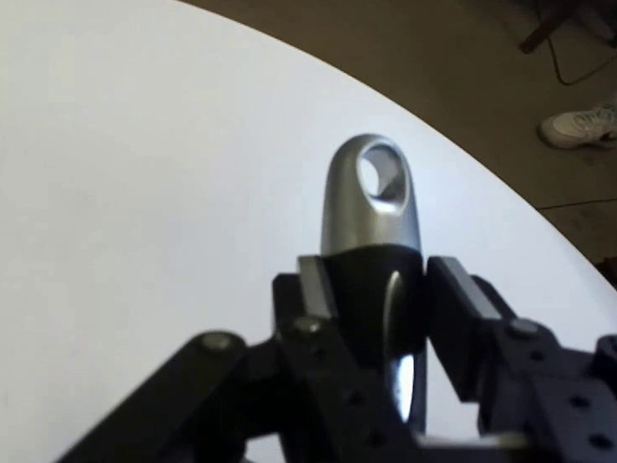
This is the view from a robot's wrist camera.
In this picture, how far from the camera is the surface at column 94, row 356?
It's 29.4 cm away.
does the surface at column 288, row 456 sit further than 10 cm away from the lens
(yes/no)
Yes
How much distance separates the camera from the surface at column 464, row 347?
The surface at column 464, row 347 sits about 14.7 cm away.
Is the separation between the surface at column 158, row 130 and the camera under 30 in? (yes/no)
Yes
